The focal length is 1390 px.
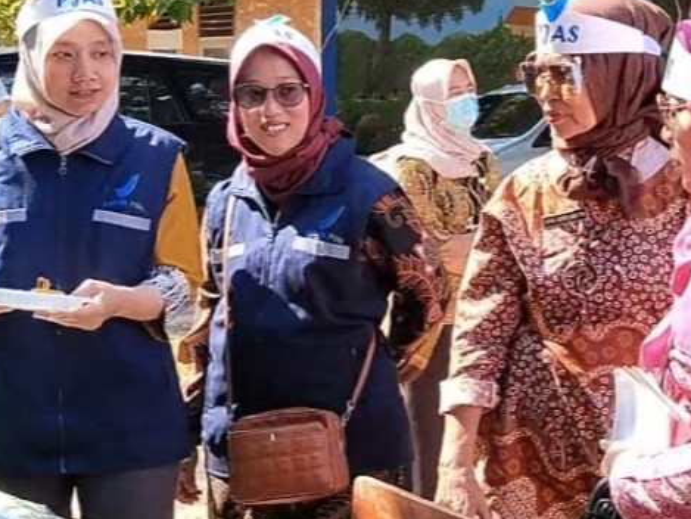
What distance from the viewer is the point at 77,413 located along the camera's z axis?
9.05 ft

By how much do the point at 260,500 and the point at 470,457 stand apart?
491 millimetres

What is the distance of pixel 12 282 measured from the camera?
2803mm

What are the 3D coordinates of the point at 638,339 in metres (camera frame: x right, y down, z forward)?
(0.54, 0.15, 2.53)

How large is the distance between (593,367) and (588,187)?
0.33 m

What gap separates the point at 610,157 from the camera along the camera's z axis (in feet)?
8.18

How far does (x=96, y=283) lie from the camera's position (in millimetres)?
2656

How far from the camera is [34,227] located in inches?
110

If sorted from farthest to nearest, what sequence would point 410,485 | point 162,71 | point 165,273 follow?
point 162,71, point 410,485, point 165,273

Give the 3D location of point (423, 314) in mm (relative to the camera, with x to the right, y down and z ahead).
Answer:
(174, 123, 3077)

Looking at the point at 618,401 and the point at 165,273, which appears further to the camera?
the point at 165,273

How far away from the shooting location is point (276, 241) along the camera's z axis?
295cm

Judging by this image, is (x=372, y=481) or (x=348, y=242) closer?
(x=372, y=481)

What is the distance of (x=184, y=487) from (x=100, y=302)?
0.70 meters

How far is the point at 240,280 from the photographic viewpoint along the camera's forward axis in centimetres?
298

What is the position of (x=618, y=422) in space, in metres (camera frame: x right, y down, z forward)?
(0.36, 0.22, 1.83)

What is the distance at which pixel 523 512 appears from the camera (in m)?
2.65

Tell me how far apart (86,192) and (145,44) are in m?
13.8

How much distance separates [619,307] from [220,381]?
0.95m

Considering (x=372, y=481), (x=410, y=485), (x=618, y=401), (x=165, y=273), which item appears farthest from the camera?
(x=410, y=485)

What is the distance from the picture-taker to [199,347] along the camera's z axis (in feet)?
10.4

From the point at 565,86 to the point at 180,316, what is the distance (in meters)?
0.93

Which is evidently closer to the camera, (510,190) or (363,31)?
(510,190)
